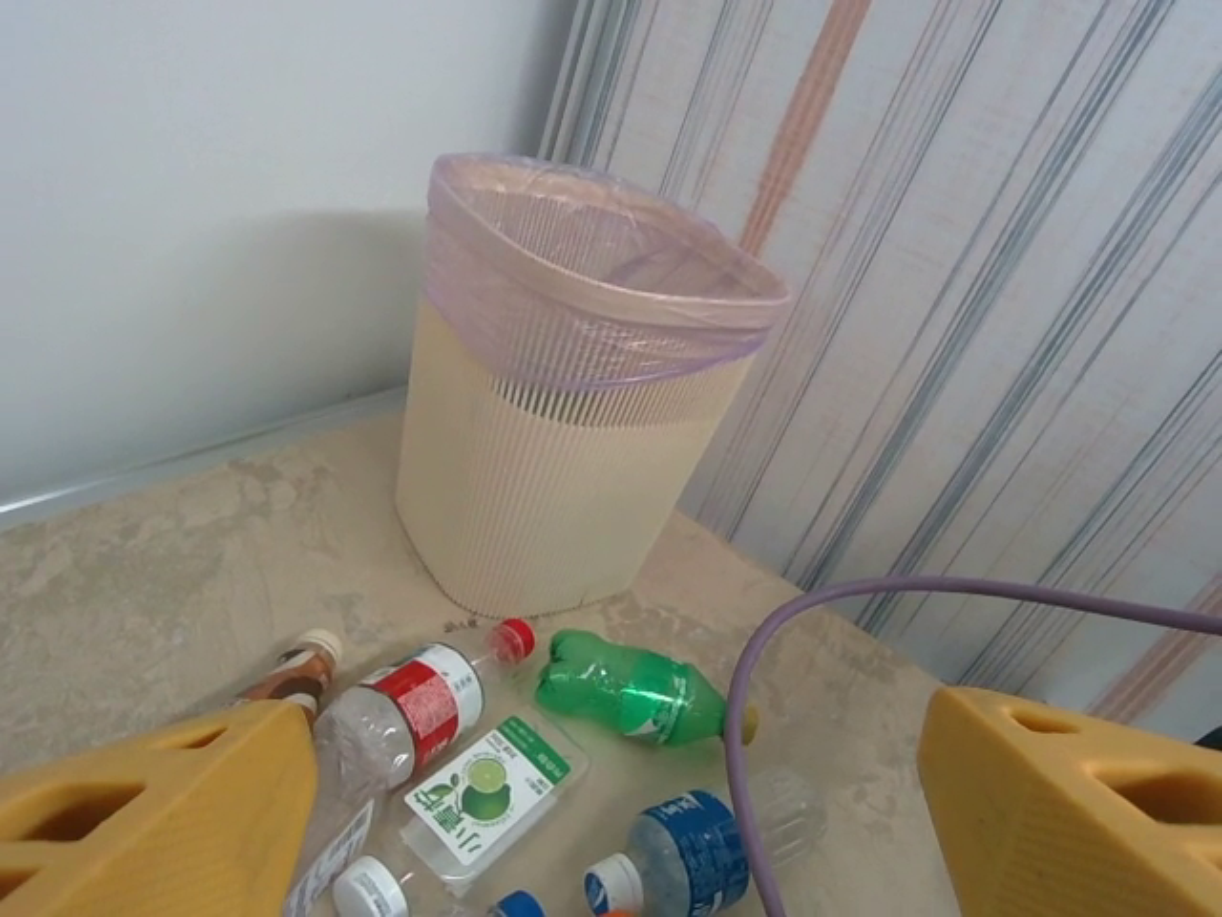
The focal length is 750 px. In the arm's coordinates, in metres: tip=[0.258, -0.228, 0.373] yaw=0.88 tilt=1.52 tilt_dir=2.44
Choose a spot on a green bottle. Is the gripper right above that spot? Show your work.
Green bottle: at (655, 698)
Where the gripper would land: below the image
Offset right in the image ≈ 0.124 m
Offset up in the image ≈ 0.306 m
Image right, in the arm's axes = (cos(yaw), sin(yaw)) = (cos(0.88), sin(0.88)) = (0.637, 0.771)
Image up, in the arm's axes = (-sin(yaw), cos(yaw)) = (-0.771, 0.637)
Move = offset right × image right + offset up × image up = 0.124 × (0.637, 0.771) + 0.306 × (-0.771, 0.637) = (-0.157, 0.291) m
Target = tip + move = (0.258, -0.228) + (-0.157, 0.291) = (0.101, 0.063) m
Distance to move = √((-0.157)² + 0.291²) = 0.331 m
Lined up (within 0.02 m)? 0.331 ≥ 0.02, so no
